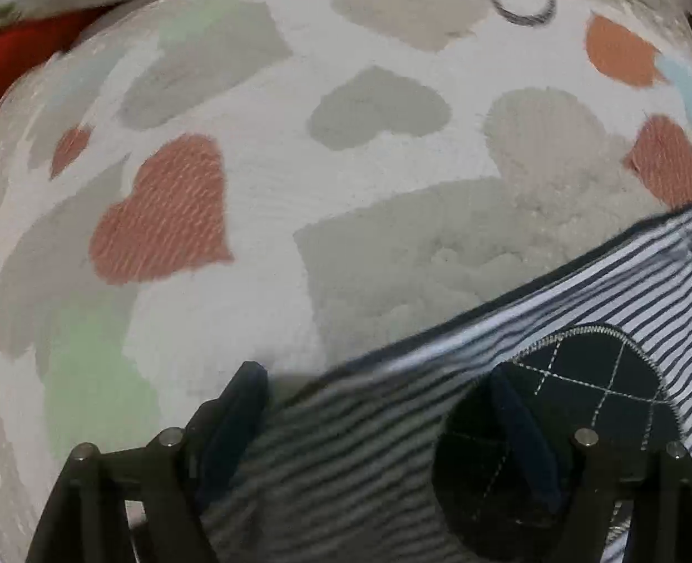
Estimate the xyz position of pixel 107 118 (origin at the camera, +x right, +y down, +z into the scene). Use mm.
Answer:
(-173, -112, 179)

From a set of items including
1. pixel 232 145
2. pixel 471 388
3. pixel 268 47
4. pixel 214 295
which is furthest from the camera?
pixel 268 47

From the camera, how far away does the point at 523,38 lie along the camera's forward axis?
0.565 ft

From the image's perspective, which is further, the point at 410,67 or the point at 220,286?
the point at 410,67

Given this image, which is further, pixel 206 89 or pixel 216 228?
pixel 206 89

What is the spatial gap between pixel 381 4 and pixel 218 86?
12.9 cm

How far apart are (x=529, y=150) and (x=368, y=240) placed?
0.306 feet

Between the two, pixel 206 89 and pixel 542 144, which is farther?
pixel 206 89

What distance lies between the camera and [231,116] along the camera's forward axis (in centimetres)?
16.4

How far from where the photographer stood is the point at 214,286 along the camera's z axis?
0.135m

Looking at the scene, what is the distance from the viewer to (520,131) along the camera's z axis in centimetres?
14.5

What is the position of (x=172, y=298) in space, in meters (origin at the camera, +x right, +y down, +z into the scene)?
(-0.075, 0.007, 0.135)

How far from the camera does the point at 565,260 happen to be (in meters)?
0.123

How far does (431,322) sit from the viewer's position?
0.397 feet

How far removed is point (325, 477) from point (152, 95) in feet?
0.787

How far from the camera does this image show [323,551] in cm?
9.7

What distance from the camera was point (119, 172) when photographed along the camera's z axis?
163mm

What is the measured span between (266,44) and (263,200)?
0.125 m

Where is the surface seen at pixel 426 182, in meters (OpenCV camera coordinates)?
(0.034, -0.042, 0.139)

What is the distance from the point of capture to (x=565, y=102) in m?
0.150

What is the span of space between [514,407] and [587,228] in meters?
0.095

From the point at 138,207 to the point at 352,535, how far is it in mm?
177

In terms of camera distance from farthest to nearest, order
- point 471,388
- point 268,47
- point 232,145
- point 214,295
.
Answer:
point 268,47, point 232,145, point 214,295, point 471,388
